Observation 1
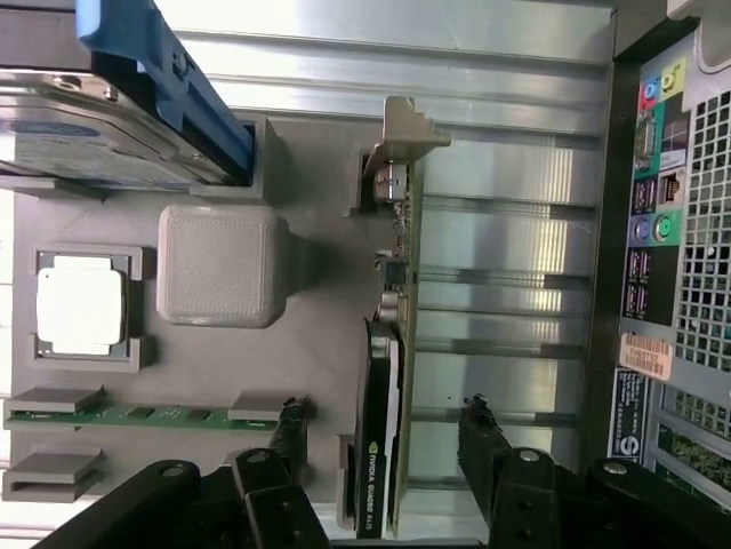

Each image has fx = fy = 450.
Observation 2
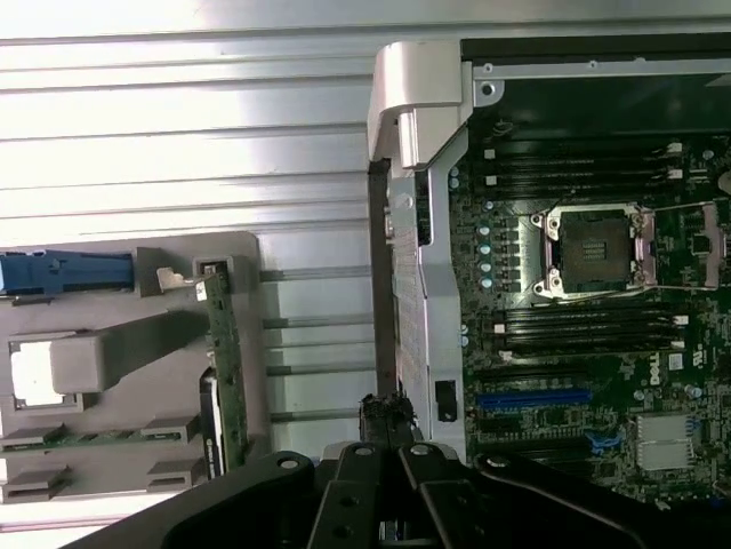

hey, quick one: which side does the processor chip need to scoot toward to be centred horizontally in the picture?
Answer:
left
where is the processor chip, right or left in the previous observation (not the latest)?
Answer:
left
